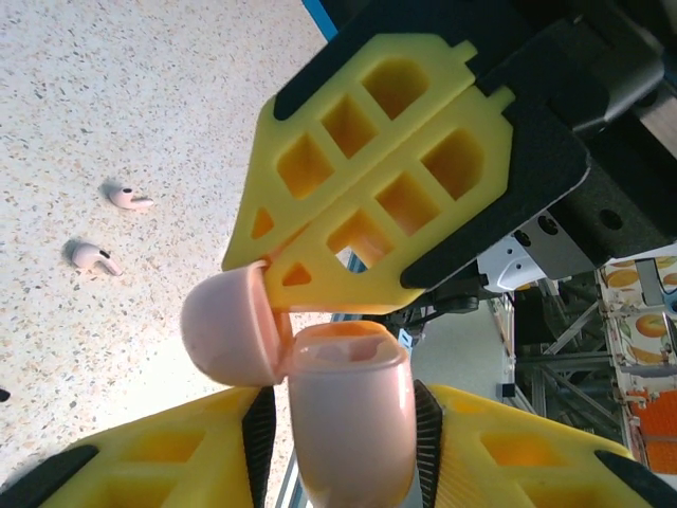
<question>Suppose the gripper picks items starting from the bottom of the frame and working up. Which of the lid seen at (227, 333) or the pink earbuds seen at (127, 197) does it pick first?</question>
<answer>the lid</answer>
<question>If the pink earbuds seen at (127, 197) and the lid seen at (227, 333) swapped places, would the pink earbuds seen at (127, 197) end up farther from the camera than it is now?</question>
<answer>no</answer>
